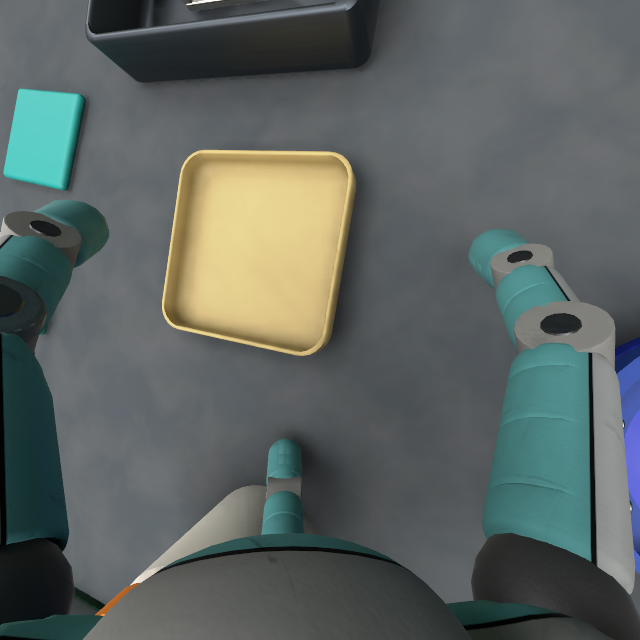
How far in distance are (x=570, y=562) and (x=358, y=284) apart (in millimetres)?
172

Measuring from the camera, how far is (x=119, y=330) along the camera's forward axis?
0.890 ft

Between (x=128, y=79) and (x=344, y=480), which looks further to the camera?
(x=128, y=79)

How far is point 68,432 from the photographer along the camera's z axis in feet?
0.949

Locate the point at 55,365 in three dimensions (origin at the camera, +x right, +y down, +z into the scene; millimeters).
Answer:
(-246, 42, 294)

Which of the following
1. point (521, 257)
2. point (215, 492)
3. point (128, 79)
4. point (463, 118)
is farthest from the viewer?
point (128, 79)

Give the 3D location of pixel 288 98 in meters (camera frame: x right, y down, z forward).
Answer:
(-0.022, -0.157, 0.225)

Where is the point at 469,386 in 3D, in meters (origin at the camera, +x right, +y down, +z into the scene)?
(0.089, 0.040, 0.189)

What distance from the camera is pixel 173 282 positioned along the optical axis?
0.240 metres

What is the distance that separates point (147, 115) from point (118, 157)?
43 millimetres

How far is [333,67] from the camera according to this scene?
209 millimetres

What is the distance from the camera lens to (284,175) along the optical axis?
22.2cm

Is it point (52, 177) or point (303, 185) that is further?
point (52, 177)

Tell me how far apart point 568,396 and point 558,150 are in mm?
173

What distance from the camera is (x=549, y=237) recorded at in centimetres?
17.7

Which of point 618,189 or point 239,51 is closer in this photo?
point 618,189

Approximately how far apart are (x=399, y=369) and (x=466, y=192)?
115 millimetres

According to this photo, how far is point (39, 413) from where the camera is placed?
2.51 inches

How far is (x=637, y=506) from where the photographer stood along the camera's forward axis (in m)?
0.146

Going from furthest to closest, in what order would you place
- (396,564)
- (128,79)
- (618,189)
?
1. (128,79)
2. (618,189)
3. (396,564)

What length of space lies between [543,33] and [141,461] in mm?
400

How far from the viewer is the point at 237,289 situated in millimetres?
233

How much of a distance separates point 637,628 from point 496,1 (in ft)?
0.905
